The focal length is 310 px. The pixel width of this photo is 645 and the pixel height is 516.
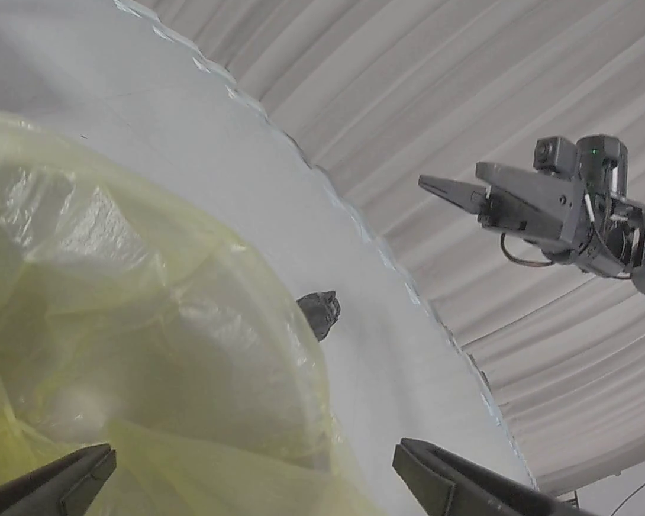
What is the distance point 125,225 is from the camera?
3.94 inches

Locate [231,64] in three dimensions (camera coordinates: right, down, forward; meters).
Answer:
(-0.313, -0.762, 1.064)

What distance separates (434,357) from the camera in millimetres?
1212

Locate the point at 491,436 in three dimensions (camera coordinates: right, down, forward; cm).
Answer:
(99.6, 94.0, 149.4)

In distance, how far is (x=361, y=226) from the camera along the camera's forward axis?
51.65 inches

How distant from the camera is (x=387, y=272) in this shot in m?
1.26

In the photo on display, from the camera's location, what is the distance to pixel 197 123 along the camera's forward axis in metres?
0.72

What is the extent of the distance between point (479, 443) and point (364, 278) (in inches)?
39.77

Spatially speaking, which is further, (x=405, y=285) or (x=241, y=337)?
(x=405, y=285)

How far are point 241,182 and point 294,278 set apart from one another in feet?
0.88

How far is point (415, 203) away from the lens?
1.24 metres

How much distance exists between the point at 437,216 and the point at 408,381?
0.68 m

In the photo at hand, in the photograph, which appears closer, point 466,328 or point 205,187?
point 205,187

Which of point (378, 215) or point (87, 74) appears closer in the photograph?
point (87, 74)

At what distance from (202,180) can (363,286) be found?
57.8cm

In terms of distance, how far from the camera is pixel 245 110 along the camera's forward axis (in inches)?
41.40

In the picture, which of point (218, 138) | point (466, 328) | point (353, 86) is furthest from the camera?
point (466, 328)

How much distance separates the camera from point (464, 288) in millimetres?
1461

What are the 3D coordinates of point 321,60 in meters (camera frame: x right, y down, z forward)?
(0.026, -0.697, 1.016)

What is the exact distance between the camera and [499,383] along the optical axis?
1.71 metres

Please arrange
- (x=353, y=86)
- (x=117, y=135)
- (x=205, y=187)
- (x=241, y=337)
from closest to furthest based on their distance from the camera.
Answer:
(x=241, y=337) → (x=117, y=135) → (x=205, y=187) → (x=353, y=86)

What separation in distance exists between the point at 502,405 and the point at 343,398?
177.6 cm

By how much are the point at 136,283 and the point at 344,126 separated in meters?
1.14
